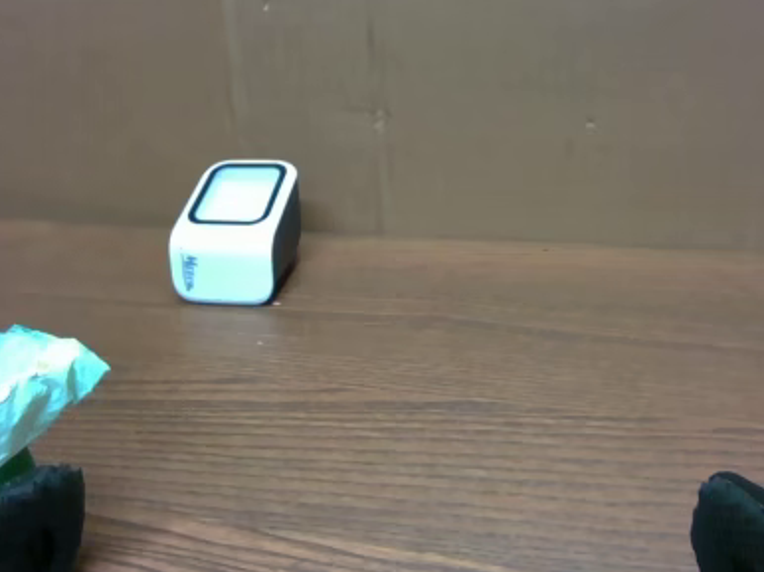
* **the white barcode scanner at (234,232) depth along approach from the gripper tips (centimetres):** 40.5
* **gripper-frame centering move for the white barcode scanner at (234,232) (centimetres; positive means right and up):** -12.7, -11.7
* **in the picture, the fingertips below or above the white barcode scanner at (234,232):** below
